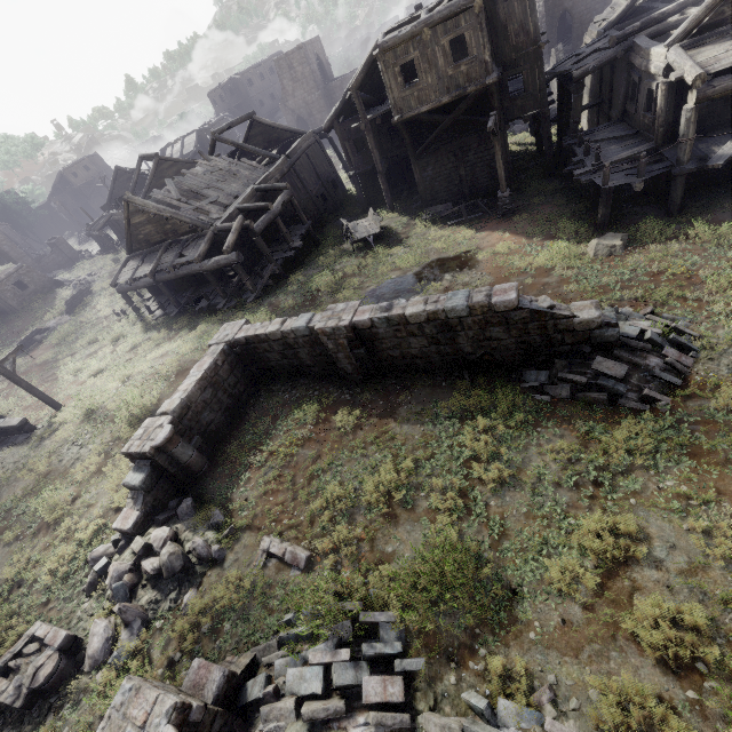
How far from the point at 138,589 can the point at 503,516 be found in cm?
888

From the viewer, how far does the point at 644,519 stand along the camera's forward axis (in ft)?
22.0

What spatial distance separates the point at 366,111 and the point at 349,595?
84.5 feet

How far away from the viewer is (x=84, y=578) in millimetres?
9984

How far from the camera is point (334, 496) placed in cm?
941

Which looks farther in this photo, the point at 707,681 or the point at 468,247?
the point at 468,247

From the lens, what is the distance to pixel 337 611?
7219 mm

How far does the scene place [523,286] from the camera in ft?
46.1

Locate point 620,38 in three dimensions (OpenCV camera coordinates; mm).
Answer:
(11331, -14591, 16297)

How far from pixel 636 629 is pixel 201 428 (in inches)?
471

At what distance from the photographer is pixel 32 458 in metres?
14.5

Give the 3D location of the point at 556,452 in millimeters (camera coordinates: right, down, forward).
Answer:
(4455, 2020, 8562)

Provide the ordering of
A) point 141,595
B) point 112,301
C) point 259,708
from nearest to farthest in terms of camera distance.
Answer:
point 259,708, point 141,595, point 112,301

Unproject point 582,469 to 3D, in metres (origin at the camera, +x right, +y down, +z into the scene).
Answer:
(4.67, 2.23, 7.89)

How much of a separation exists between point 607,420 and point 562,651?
5.12 m

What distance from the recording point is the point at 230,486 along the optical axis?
35.8 feet

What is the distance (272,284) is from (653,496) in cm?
1907

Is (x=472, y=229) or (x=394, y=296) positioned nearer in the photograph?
(x=394, y=296)

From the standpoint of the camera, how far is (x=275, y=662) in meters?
6.74

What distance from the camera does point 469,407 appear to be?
10383 millimetres

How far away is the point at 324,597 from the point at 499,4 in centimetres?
2447

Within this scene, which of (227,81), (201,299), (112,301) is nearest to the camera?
(201,299)

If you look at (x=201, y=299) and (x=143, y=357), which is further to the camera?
(x=201, y=299)
